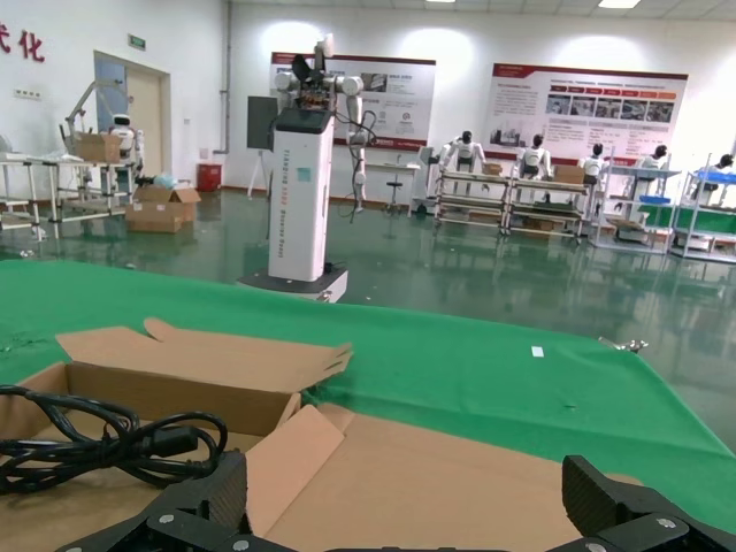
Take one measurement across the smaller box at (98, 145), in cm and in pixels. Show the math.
Real size ≈ 29.4 cm
Endpoints: (98, 133), (98, 162)
Apparent size = 162 - 133 = 29 px
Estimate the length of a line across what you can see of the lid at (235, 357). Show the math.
Real size ≈ 33.1 cm
Endpoints: (61, 334), (338, 372)
Apparent size = √((338 - 61)² + (372 - 334)²) = 280 px
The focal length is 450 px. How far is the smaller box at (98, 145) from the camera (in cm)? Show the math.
Distance = focal length × real size / apparent size = 450 × 29.4 / 29 = 456.2 cm
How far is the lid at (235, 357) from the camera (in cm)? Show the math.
Distance = focal length × real size / apparent size = 450 × 33.1 / 280 = 53.2 cm
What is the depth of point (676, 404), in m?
0.57
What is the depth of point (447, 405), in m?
0.53
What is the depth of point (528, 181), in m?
5.92
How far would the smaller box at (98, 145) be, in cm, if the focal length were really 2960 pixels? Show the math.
Distance = focal length × real size / apparent size = 2960 × 29.4 / 29 = 3000.8 cm
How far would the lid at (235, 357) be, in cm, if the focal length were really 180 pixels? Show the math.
Distance = focal length × real size / apparent size = 180 × 33.1 / 280 = 21.3 cm
